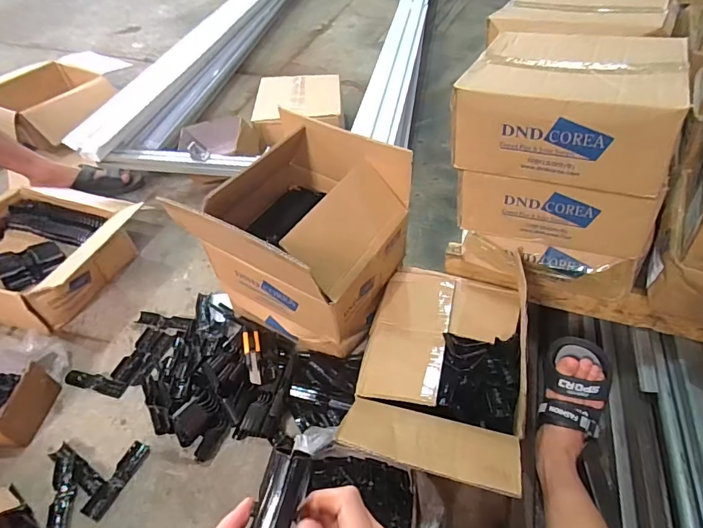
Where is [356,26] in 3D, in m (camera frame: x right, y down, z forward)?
(0.029, -1.201, 2.297)

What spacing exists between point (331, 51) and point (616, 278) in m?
1.738

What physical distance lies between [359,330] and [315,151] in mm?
373

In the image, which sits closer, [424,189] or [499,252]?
[499,252]

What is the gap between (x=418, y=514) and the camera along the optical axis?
0.701 meters

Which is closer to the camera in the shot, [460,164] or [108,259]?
[460,164]

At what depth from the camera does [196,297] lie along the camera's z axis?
1119 mm

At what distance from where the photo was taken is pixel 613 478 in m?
0.740

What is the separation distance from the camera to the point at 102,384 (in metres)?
0.977

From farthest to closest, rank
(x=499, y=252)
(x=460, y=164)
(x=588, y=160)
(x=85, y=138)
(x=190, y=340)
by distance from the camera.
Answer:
1. (x=85, y=138)
2. (x=190, y=340)
3. (x=499, y=252)
4. (x=460, y=164)
5. (x=588, y=160)

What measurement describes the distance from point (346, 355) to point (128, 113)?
0.946 metres

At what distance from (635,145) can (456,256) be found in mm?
419

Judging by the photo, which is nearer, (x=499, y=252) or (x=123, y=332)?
(x=499, y=252)

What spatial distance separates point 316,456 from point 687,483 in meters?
0.608

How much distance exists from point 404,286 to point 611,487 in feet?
1.667

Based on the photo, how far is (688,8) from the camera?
108.5 cm

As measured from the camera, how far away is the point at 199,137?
1.437 meters

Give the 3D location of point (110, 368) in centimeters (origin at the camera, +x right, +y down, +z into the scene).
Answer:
(-50.1, 21.9, 100.0)

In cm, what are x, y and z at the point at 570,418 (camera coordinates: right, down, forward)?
(35.2, 24.8, 69.6)

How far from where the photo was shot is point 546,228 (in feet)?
2.444

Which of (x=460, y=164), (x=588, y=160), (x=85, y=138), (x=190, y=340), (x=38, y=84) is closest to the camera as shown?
(x=588, y=160)

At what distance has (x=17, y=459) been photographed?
87.8 cm

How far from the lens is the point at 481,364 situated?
0.791 metres
